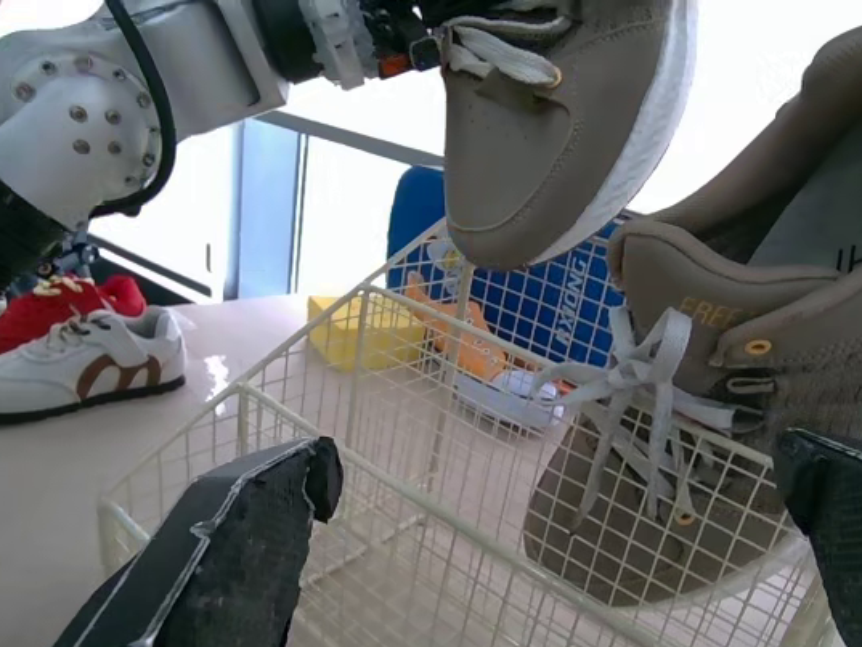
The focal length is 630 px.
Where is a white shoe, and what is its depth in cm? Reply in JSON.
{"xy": [101, 357], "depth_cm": 49.0}
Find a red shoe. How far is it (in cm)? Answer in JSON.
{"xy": [61, 297], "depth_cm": 53.2}
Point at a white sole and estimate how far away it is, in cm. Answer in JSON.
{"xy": [662, 111], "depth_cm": 18.7}
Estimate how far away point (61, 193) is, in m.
0.230
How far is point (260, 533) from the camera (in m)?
0.078
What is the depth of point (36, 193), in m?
0.225
